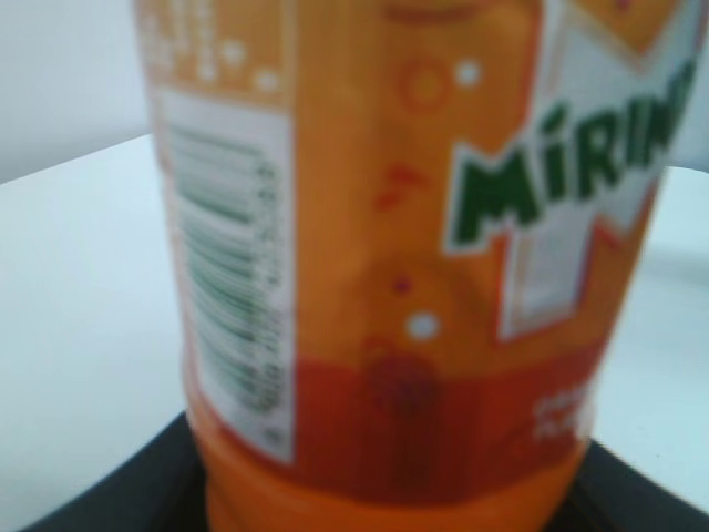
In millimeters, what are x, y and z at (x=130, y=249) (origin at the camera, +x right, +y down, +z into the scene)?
(-136, 0, 326)

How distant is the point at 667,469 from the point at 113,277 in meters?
0.270

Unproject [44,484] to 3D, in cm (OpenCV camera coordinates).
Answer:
(-10.7, 8.1, 18.8)

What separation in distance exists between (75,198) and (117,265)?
87 millimetres

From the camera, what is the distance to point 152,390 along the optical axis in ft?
0.764

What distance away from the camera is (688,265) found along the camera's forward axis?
1.037 feet

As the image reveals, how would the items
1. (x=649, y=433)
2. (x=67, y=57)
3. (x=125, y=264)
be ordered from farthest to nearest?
(x=67, y=57) → (x=125, y=264) → (x=649, y=433)

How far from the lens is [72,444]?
20.4 centimetres

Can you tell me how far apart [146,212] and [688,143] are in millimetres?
469

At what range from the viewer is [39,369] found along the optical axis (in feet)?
0.766

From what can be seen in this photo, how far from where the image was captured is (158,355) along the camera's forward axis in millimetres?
253

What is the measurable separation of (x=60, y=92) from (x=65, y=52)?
0.035m

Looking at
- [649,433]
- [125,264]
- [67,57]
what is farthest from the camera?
[67,57]

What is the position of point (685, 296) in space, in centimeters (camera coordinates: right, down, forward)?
(16.8, 2.4, 28.1)

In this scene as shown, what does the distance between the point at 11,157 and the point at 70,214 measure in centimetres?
17.6

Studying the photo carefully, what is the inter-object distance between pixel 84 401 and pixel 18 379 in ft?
0.102

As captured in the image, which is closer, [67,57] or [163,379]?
[163,379]

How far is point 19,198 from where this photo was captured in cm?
35.2

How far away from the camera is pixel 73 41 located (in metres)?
0.488

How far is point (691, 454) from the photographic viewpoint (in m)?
0.183

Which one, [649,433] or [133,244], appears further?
[133,244]

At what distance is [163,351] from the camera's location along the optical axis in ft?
0.838

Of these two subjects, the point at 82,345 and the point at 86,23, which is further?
the point at 86,23
